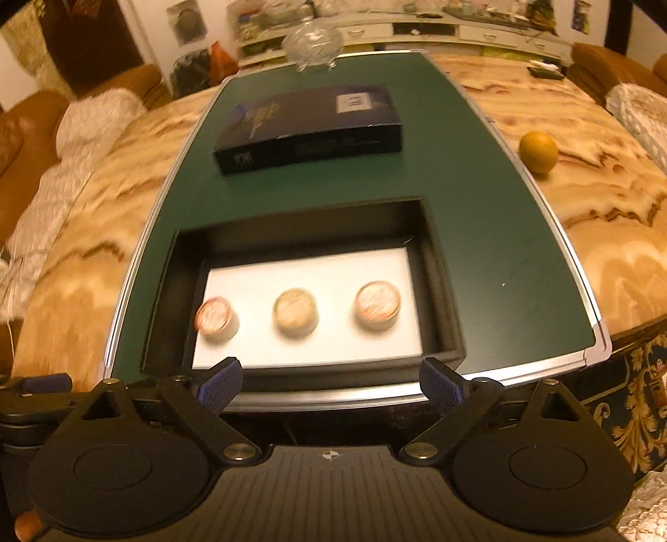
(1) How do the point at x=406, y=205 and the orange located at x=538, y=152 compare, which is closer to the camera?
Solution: The point at x=406, y=205
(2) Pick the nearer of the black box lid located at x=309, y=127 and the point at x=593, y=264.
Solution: The point at x=593, y=264
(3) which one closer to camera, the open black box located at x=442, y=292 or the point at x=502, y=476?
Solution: The point at x=502, y=476
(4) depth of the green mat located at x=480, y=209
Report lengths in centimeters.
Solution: 35.0 centimetres
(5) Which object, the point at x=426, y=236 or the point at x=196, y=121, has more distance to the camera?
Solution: The point at x=196, y=121
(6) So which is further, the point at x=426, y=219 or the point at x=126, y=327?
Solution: The point at x=126, y=327
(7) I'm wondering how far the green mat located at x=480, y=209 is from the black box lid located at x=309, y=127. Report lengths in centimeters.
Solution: 26.1 centimetres
